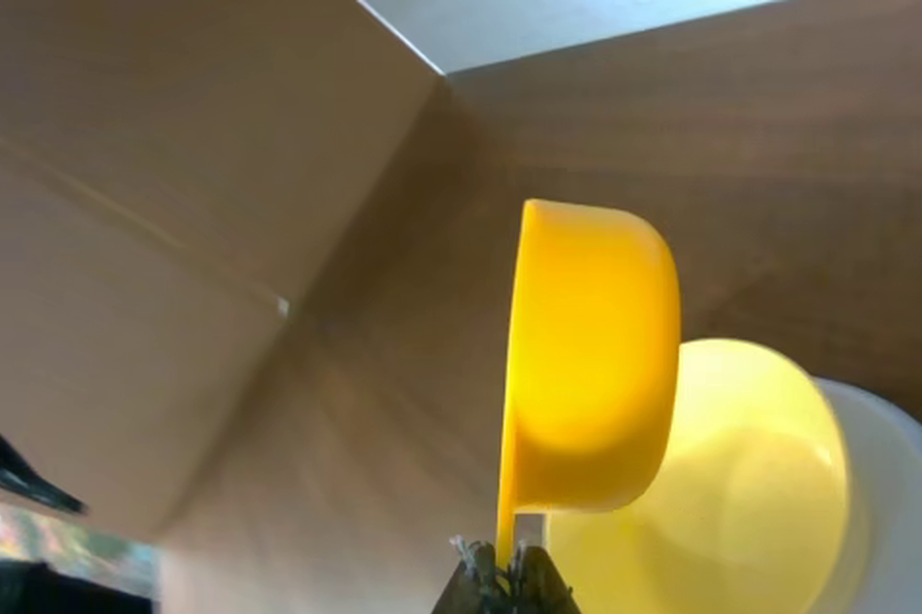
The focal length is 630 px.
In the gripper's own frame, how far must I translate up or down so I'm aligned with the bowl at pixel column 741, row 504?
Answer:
8.7 cm down
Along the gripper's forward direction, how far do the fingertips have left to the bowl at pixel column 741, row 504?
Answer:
12.6 cm
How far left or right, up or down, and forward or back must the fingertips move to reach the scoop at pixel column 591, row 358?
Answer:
1.2 cm to the right, 2.8 cm up, 1.9 cm forward
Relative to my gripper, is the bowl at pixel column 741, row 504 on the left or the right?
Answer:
Right
